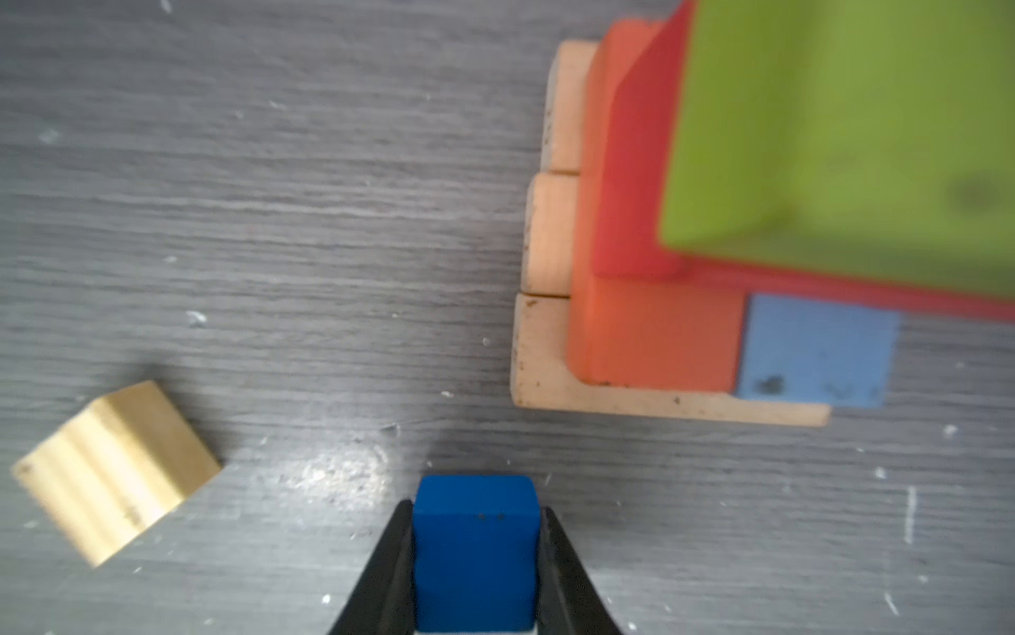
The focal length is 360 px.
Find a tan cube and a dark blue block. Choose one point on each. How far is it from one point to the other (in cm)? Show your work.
Tan cube: at (115, 470), depth ≈ 8.5 cm
Dark blue block: at (474, 554), depth ≈ 8.0 cm
Difference across the image ≈ 8.8 cm
Depth difference = 8.5 - 8.0 = 0.5 cm
Total distance = √(difference across the image² + depth difference²) = √(8.8² + 0.5²) = 8.8 cm
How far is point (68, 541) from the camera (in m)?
0.103
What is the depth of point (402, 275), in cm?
9.2
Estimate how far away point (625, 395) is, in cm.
8.0
